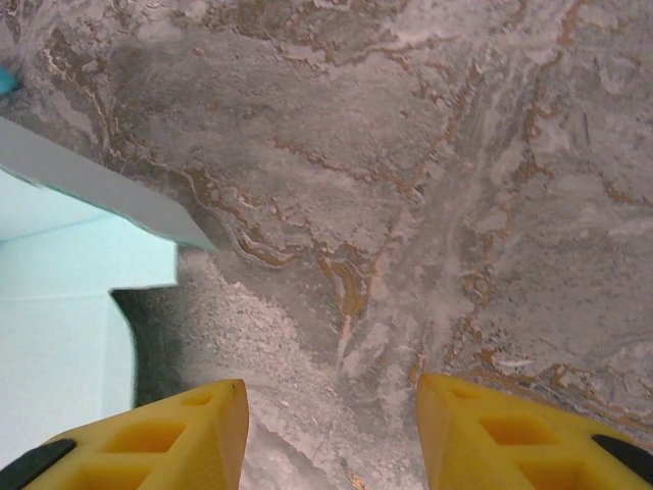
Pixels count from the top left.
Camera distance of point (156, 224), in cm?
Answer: Point (156, 224) sits about 16.4 cm away.
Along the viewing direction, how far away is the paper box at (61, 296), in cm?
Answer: Somewhere near 21.8 cm.
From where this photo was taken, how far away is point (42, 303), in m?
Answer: I'd say 0.227 m.
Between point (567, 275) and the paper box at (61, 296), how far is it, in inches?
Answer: That's roughly 9.6 in.
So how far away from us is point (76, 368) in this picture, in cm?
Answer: I'd say 20.5 cm.
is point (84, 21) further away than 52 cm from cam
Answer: No
